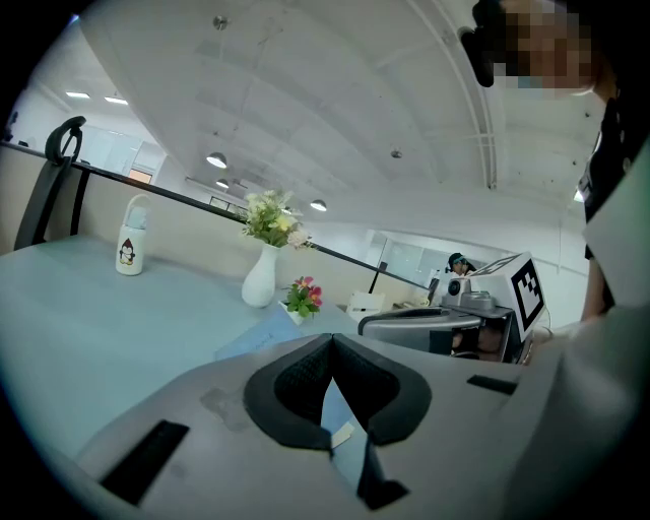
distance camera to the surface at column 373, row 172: 3.79 metres
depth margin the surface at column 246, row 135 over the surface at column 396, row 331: 3.04 metres
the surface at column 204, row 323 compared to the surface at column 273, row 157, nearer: the surface at column 204, row 323
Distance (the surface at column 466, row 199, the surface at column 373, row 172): 2.42 metres
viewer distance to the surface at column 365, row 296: 0.93 metres
